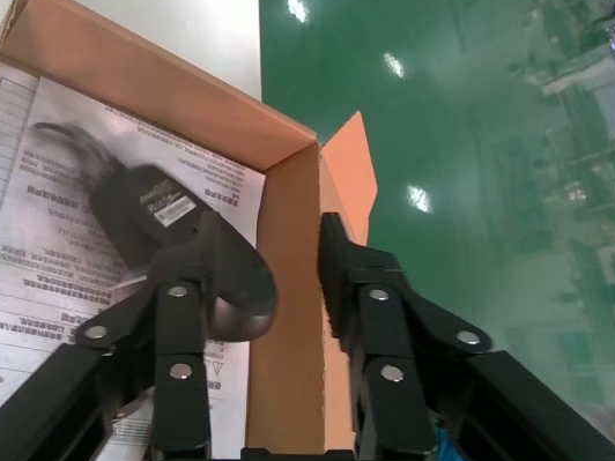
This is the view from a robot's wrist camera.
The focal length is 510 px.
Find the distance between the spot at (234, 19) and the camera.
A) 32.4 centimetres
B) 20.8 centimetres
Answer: A)
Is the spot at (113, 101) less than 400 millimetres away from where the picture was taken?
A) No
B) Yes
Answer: B)
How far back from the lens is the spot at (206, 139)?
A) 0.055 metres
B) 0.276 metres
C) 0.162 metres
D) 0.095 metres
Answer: B)
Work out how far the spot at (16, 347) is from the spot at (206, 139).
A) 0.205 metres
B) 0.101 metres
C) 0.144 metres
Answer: C)
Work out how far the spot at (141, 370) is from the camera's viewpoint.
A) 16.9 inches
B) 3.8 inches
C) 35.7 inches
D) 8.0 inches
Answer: B)
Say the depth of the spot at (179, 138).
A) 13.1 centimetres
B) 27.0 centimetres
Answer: B)
